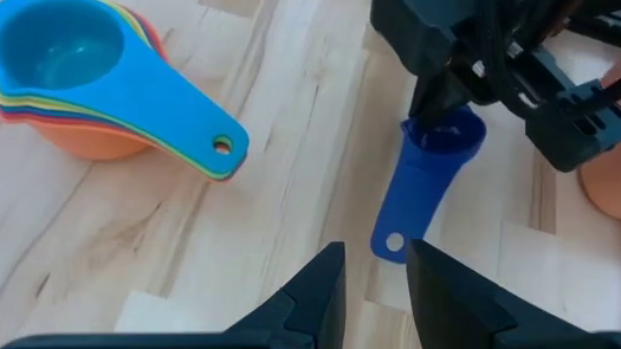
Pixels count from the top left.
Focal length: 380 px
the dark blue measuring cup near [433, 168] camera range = 26.3 cm
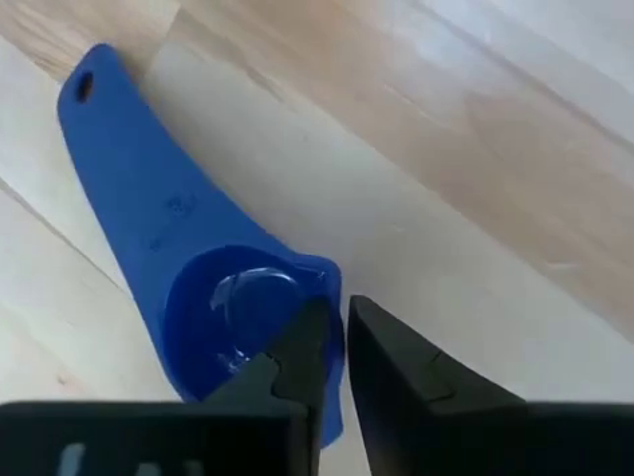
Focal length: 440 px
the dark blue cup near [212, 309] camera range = 11.7 cm
